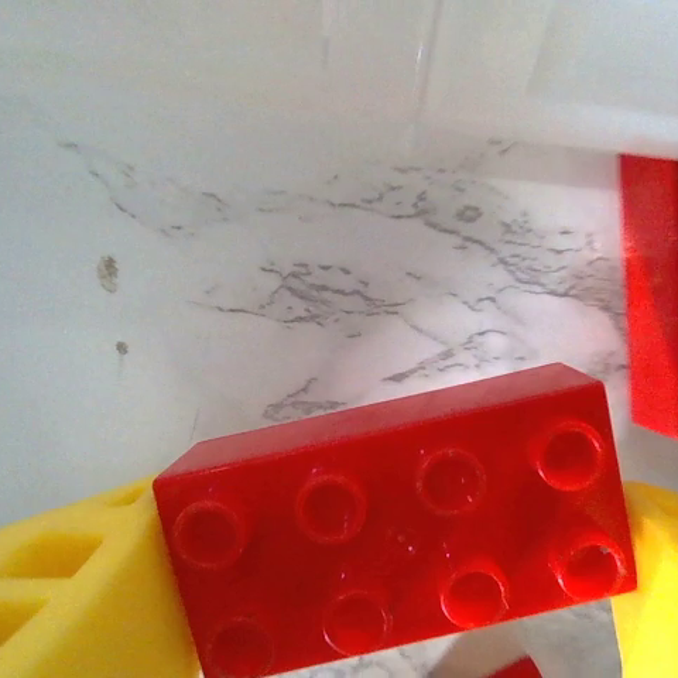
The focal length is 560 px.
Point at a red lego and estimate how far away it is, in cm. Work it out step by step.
Position in the image: (359, 530)
Opposite edges: (175, 572), (617, 472)
Span in the image = sqrt((617 - 175)^2 + (572 - 472)^2) = 453 px
Physical span ≈ 6.5 cm
Distance = focal length * physical span / span in the image = 560 * 6.5 / 453 = 8.0 cm
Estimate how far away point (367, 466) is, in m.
0.078
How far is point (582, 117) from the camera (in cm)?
9.2
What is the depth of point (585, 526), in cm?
7.9
